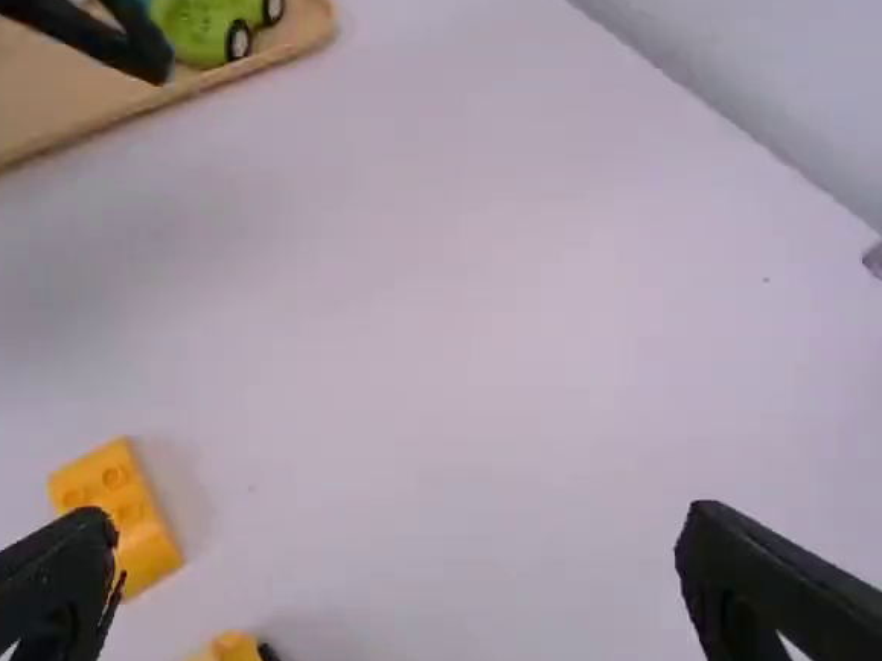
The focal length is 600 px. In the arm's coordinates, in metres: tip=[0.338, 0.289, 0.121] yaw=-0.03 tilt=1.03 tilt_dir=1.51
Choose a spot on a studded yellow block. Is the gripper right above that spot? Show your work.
Studded yellow block: at (105, 478)
Spot straight below the gripper: (384, 637)
Error right in the picture: about -0.113 m
Error up in the picture: about 0.054 m
Picture right, in the arm's axes = (cos(yaw), sin(yaw)) = (cos(-0.03), sin(-0.03)) = (1.000, -0.030)
Picture up, in the arm's axes = (-sin(yaw), cos(yaw)) = (0.030, 1.000)
Move = error right * picture right + error up * picture up = -0.113 * (1.000, -0.030) + 0.054 * (0.030, 1.000) = (-0.111, 0.057) m
New position = tip + move = (0.338, 0.289) + (-0.111, 0.057) = (0.227, 0.346) m
Distance to move = sqrt((-0.111)^2 + 0.057^2) = 0.125 m
Lined up (within 0.02 m)? 0.125 >= 0.02, so no
